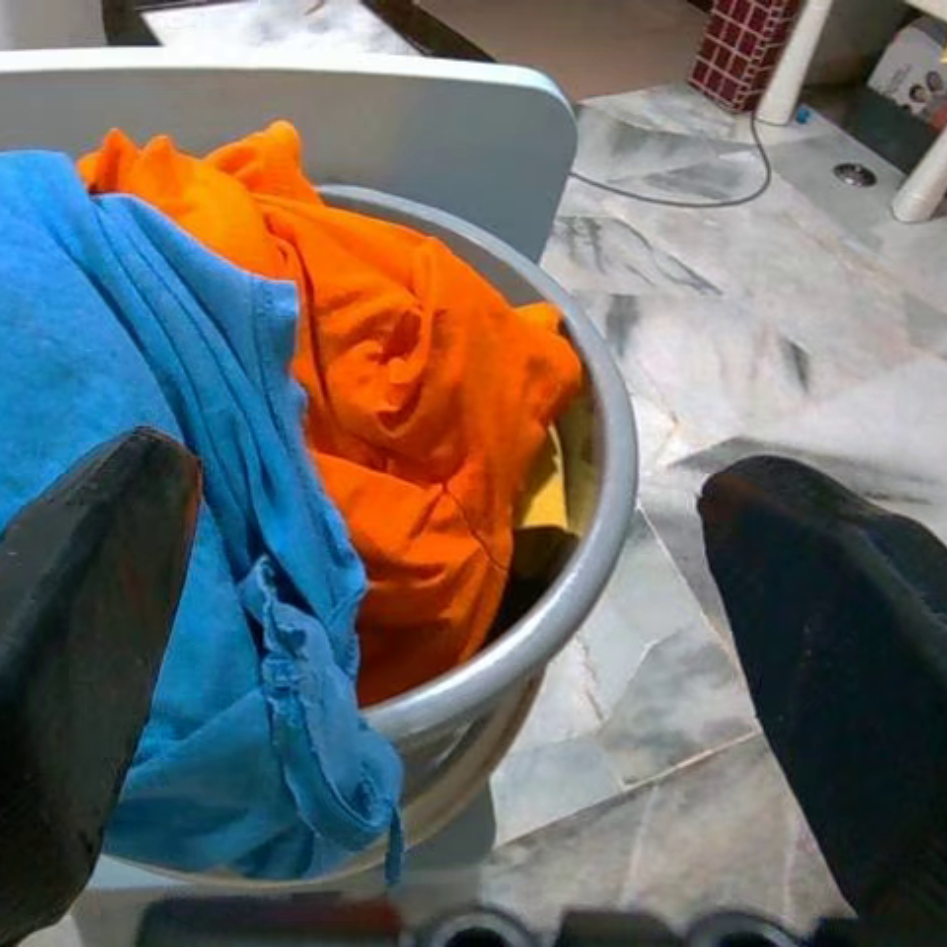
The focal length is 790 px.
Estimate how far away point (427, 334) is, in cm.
29.3
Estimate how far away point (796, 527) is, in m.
0.081
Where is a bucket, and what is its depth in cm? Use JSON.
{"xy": [452, 728], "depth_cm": 26.4}
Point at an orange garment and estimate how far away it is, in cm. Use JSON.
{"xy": [435, 383], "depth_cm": 29.4}
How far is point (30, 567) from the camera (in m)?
0.067
